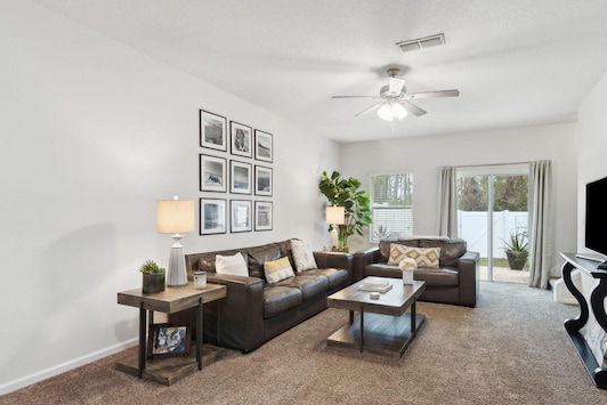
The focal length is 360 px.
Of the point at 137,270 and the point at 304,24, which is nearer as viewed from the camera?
the point at 304,24

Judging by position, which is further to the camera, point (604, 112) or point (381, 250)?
point (381, 250)

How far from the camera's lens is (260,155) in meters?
5.04

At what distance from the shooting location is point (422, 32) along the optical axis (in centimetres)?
289

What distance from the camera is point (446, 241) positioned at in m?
5.32

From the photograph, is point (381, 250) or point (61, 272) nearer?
point (61, 272)

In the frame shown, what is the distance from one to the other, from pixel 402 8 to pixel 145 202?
278cm

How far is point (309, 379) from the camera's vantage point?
261 centimetres

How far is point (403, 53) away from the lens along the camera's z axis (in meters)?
3.26

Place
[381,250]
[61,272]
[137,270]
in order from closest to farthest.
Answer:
1. [61,272]
2. [137,270]
3. [381,250]

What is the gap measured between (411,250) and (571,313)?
6.92ft

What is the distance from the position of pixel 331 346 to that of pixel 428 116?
3.81 m

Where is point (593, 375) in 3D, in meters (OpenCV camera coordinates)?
(2.09, 1.25, 2.41)

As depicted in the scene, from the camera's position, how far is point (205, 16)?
279cm

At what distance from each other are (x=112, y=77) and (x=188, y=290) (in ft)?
6.43

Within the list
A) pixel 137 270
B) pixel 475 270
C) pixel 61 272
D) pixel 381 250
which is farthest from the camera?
pixel 381 250

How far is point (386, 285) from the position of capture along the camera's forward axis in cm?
361

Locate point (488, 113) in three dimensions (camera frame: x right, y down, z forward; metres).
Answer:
(2.76, -1.32, 5.14)

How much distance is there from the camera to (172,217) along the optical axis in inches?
117

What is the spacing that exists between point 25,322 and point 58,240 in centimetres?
60

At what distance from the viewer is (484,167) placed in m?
6.20

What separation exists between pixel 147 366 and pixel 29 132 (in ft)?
6.27

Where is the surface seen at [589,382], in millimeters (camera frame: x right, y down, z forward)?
(2077, 1310, 2428)
